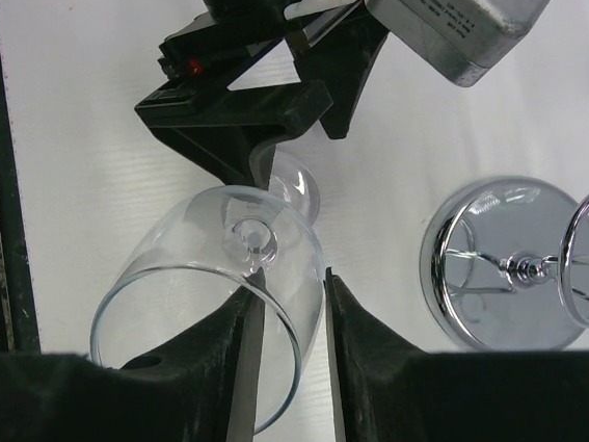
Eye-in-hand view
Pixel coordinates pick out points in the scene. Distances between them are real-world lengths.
The Euclidean distance from the spot at column 143, row 152 to the spot at column 493, row 407 measures 0.32 metres.
The camera's distance to the spot at column 552, row 184 is greater than its distance to the spot at column 493, row 407 by 0.28 metres.
The camera sees the spot at column 226, row 123 at a depth of 0.15 metres.
The range from the camera to the spot at column 416, row 328 is 0.32 metres.
The 3D distance between the spot at column 566, row 78 and the spot at column 552, row 184 comes to 0.09 metres.
The estimated depth of the spot at column 143, row 152 from the camera is 0.31 metres.
The spot at column 557, row 123 and the spot at column 226, row 123 sit about 0.31 metres from each other.
The camera is separated from the spot at column 557, row 123 by 0.33 metres.
